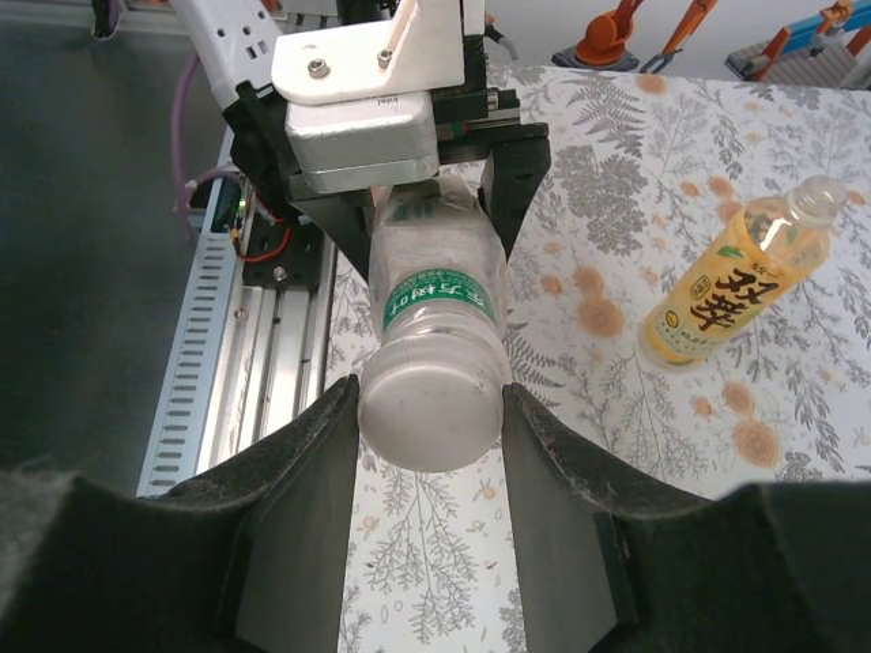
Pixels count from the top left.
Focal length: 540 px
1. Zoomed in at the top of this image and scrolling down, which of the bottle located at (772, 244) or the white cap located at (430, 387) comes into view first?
the bottle
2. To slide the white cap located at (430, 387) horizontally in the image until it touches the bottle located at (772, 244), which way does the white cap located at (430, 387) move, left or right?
right
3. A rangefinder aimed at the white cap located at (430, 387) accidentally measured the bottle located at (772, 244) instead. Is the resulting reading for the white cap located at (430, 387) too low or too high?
too high
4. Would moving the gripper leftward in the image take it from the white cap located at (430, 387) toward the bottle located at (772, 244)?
no
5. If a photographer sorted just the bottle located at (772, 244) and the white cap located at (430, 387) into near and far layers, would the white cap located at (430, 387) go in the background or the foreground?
the foreground
